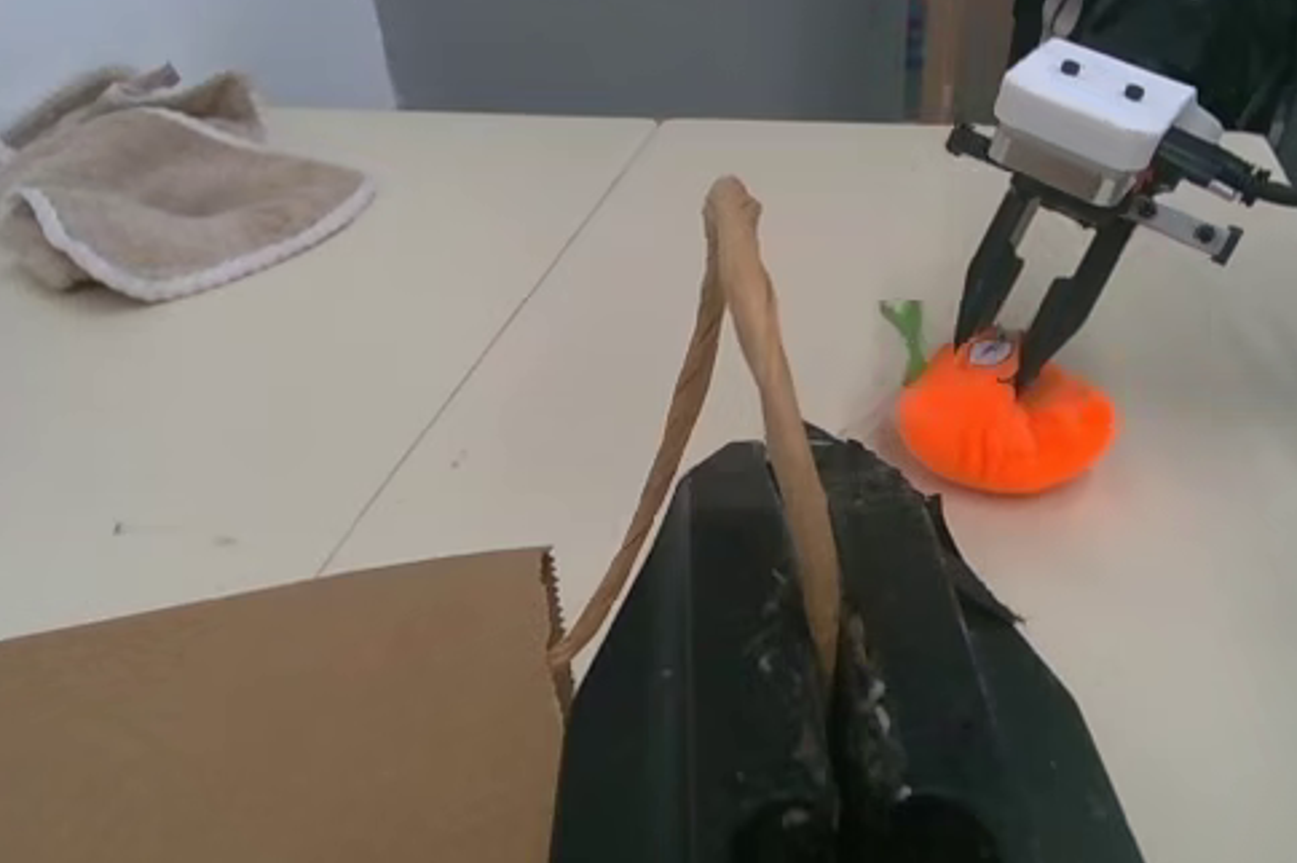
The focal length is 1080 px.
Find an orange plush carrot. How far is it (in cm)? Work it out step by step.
Position in the image: (992, 440)
Edges: (917, 377), (1087, 468)
Span in the image = √((1087 − 917)² + (468 − 377)²) = 193 px
True span ≈ 6.8 cm
Distance = focal length × true span / span in the image = 1080 × 6.8 / 193 = 38.1 cm
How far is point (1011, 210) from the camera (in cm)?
38.5
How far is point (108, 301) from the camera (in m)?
0.592
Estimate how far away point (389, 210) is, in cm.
67.7
